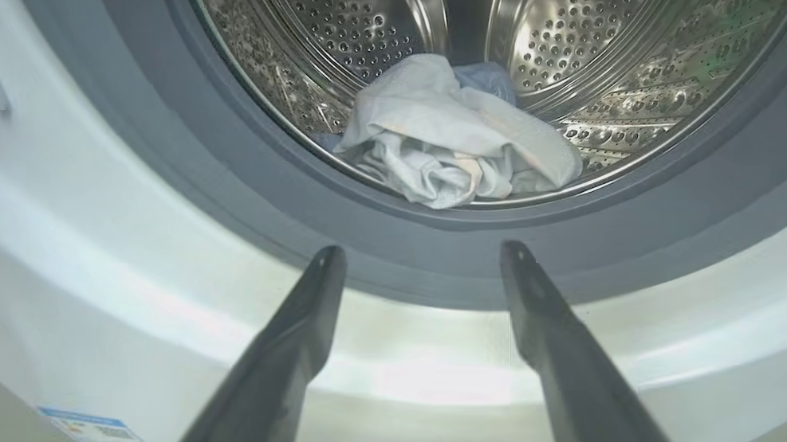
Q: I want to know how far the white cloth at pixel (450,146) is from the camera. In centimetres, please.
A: It's roughly 25.3 cm from the lens.
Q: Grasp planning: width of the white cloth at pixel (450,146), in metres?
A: Just about 0.136 m.
